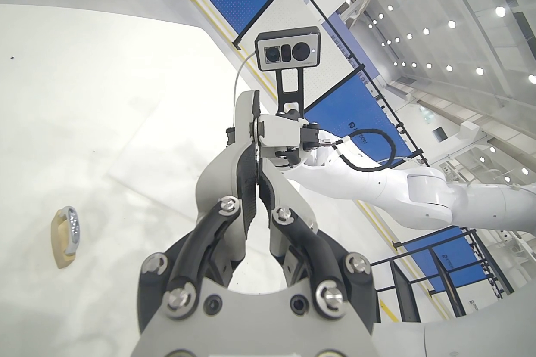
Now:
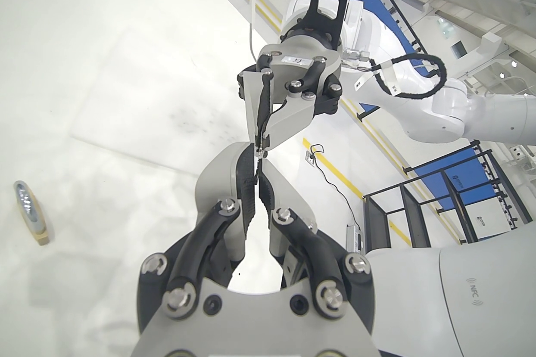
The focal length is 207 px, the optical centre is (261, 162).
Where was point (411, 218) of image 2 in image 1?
[401, 298]
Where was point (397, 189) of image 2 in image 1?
[387, 264]
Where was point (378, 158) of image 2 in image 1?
[367, 229]
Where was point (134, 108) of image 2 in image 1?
[162, 159]
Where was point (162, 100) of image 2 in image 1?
[184, 155]
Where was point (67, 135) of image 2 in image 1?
[105, 175]
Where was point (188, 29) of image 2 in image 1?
[212, 100]
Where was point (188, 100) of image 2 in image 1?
[205, 157]
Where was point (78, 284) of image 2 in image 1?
[85, 314]
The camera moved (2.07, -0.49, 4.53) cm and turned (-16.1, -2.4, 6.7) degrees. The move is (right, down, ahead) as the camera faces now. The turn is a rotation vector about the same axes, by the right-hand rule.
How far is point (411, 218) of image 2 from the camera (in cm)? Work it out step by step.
Same point in image 1: (401, 298)
Lens distortion: too large to triangulate
Estimated depth ≈ 180.5 cm
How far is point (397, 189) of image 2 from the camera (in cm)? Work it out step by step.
Same point in image 1: (387, 264)
Lens distortion: small
Corrected for the turn = (387, 264) rotated by (16.1, 2.4, -6.7) degrees = (395, 186)
Disparity in y = 186 − 189 = -3 px, too small to triangulate
Estimated depth ≈ 315.7 cm
